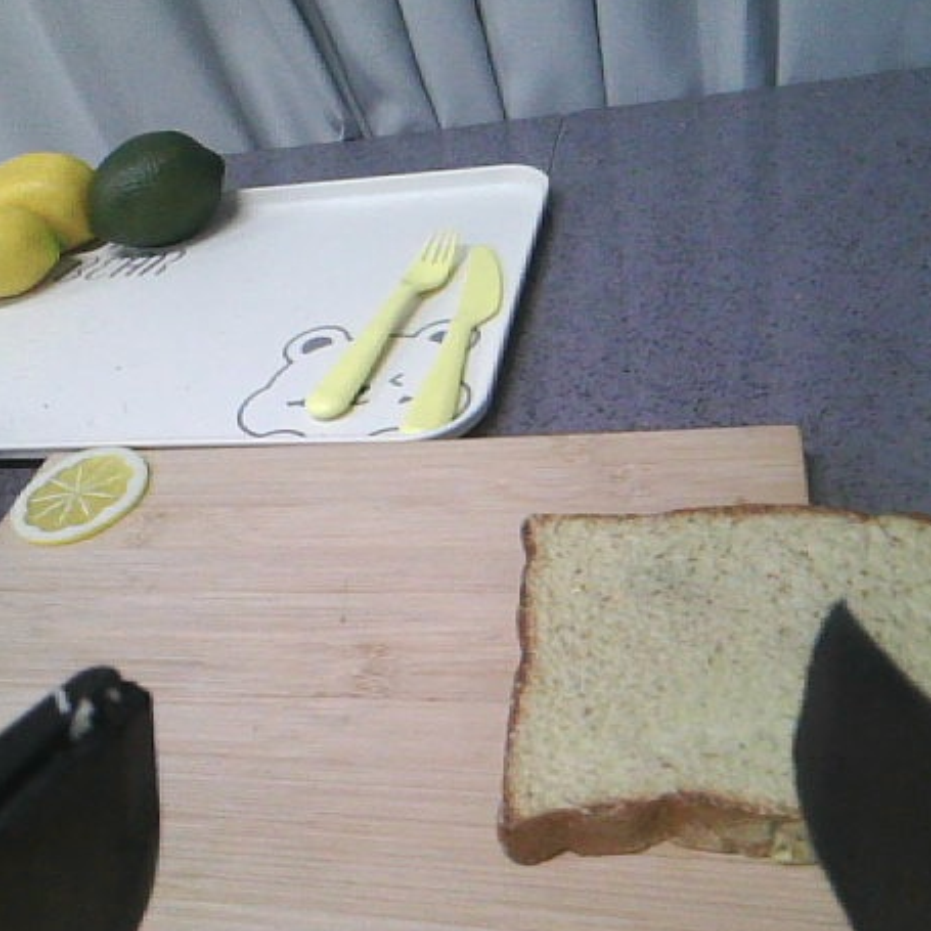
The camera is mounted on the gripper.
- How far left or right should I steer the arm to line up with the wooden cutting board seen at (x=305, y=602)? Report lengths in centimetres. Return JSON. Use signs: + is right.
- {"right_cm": -5.6}
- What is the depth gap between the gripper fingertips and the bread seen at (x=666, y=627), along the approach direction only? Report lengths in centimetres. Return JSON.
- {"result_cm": 16.8}
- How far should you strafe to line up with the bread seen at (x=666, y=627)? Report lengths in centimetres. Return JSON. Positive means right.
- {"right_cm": 6.1}
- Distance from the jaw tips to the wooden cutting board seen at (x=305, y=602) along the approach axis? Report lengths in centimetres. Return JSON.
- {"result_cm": 22.2}
